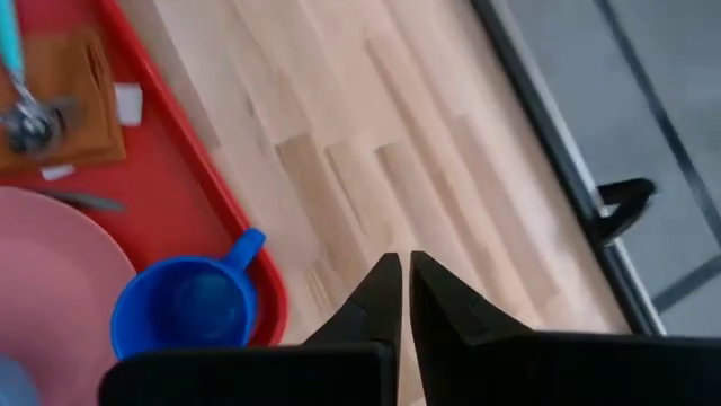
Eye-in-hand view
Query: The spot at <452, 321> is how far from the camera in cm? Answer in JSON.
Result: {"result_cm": 6.6}
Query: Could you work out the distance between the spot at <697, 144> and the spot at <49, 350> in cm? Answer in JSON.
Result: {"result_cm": 219.1}
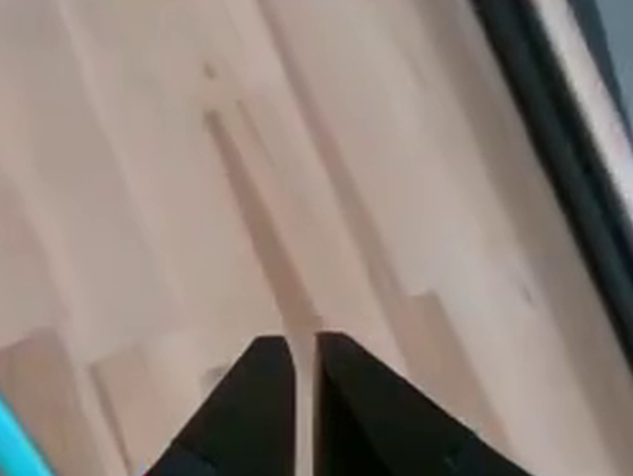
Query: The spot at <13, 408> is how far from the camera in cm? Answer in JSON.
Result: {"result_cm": 35.6}
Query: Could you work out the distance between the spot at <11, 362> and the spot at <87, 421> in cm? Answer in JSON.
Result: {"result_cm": 4.3}
